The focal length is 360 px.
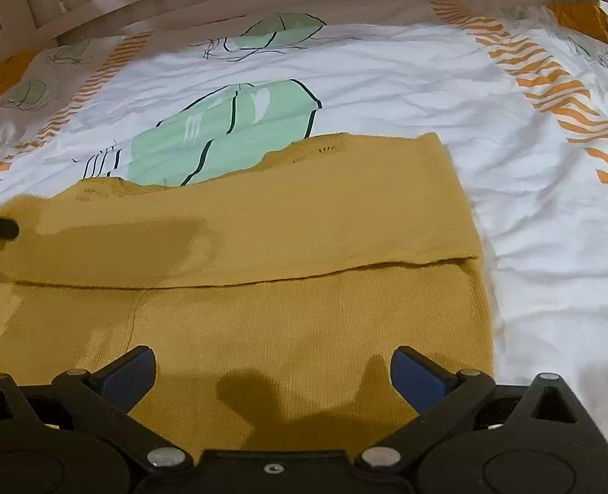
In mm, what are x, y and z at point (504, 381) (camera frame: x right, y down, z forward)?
(91, 58, 138)

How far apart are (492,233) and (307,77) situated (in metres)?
0.31

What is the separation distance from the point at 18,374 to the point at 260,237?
186mm

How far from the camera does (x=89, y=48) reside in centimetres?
80.6

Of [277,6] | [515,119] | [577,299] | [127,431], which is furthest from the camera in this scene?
[277,6]

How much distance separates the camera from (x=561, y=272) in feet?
0.57

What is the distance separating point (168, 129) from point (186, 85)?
180 mm

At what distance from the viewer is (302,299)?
185mm

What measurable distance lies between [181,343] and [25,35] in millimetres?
1391

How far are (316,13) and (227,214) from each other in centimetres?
73.2

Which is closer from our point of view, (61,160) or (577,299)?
(577,299)

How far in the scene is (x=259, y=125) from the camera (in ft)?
1.15

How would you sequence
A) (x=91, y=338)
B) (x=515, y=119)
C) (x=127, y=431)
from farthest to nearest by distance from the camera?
(x=515, y=119) > (x=91, y=338) > (x=127, y=431)

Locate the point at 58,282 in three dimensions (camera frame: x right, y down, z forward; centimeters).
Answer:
(-18.1, 2.5, 22.5)

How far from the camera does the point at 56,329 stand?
195 mm

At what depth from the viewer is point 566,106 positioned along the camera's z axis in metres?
0.31

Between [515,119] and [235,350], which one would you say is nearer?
[235,350]

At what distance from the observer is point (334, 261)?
0.647 feet

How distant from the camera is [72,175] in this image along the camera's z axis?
0.37 metres

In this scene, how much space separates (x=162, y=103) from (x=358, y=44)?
31.1 centimetres

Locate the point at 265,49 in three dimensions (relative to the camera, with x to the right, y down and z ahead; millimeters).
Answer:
(-66, -371, 610)

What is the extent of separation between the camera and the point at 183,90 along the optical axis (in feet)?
1.65

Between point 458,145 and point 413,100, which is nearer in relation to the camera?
point 458,145
